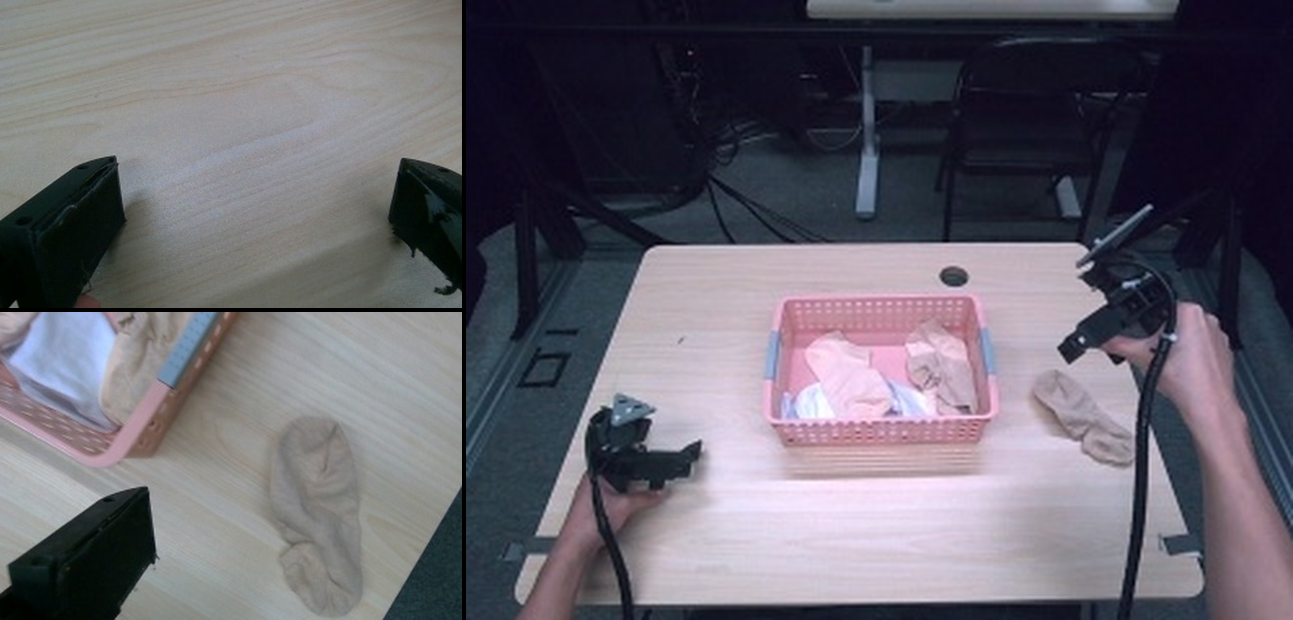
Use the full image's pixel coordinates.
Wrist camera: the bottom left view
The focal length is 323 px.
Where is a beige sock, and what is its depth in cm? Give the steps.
Position in the image: (316, 512)
Edges: (309, 416), (317, 612)
Apparent span = √((317 − 309)² + (612 − 416)²) = 196 px
True span ≈ 17.0 cm
Distance = focal length × true span ÷ apparent span = 323 × 17.0 ÷ 196 = 28.0 cm
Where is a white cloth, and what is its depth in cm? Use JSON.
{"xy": [64, 357], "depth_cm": 24.5}
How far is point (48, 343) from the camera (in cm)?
23.7
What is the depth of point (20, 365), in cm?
22.7
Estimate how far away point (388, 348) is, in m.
0.279
